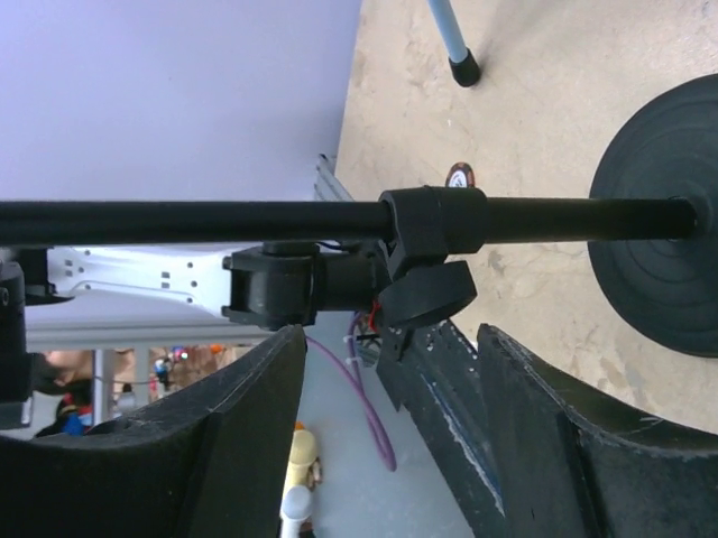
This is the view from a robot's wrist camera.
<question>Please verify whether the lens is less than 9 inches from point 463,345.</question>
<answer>Nope</answer>
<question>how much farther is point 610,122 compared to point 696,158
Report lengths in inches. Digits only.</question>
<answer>2.3</answer>
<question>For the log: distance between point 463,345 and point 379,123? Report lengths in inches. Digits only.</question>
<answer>11.3</answer>
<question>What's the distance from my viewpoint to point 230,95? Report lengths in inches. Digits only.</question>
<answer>26.2</answer>
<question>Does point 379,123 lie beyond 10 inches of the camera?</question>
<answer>Yep</answer>
